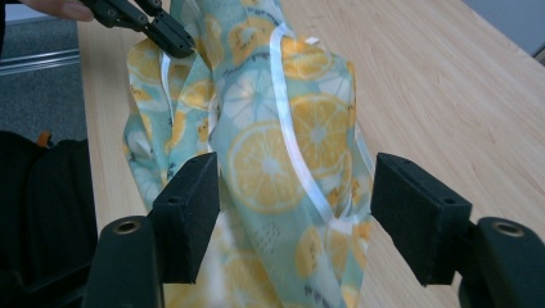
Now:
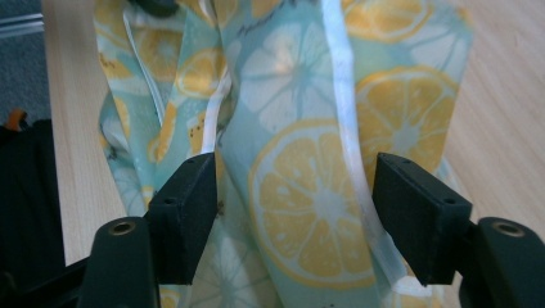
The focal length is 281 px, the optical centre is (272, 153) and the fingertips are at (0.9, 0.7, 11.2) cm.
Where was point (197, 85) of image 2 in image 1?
[195, 102]
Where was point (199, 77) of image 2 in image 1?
[196, 98]
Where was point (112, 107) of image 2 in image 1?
[137, 121]
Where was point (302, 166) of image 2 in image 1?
[256, 146]
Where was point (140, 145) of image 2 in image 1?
[159, 143]
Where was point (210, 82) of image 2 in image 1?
[203, 102]
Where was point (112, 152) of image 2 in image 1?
[132, 157]
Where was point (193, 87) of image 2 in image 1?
[193, 103]
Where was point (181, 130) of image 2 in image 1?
[191, 127]
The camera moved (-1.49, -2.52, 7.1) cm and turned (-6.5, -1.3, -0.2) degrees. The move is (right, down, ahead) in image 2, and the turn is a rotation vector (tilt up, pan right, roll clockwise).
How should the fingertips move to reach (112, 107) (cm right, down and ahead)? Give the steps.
Same point in image 1: (137, 121)
Lens distortion: small
Without the rotation = (137, 121) rotated by (6.5, 1.3, 0.2) degrees = (142, 88)
Disparity in x = 142 - 112 = 30 px
Pixels from centre = 142 - 272 = -130 px
Depth = (focal length * move right - pixels from centre * move ahead) / disparity = (281 * (-1.49) - (-130) * 7.1) / 30 = (-418.69 - (-923)) / 30 = 504.31 / 30 = 16.8 cm
Right of the camera = (x - centre x) * depth / focal length = (112 - 272) * 16.8 / 281 = -9.6 cm
Down from the camera = (y - centre y) * depth / focal length = (107 - 153) * 16.8 / 281 = -2.8 cm
Offset = (right, down, depth) - fingertips = (-9.6, -2.8, 16.8) - (0.9, 0.7, 11.2) = (-10.5, -3.5, 5.6) cm
Between the fingers? no
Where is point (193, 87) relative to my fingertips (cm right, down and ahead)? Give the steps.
Same point in image 1: (193, 103)
Lens distortion: small, but the point shifts too little to triangulate reliably
Depth ~ 15.2 cm
Right of the camera = (x - centre x) * depth / focal length = (193 - 272) * 15.2 / 281 = -4.3 cm
Down from the camera = (y - centre y) * depth / focal length = (87 - 153) * 15.2 / 281 = -3.6 cm
Offset = (right, down, depth) - fingertips = (-4.3, -3.6, 15.2) - (0.9, 0.7, 11.2) = (-5.2, -4.3, 4.0) cm
Between the fingers? no
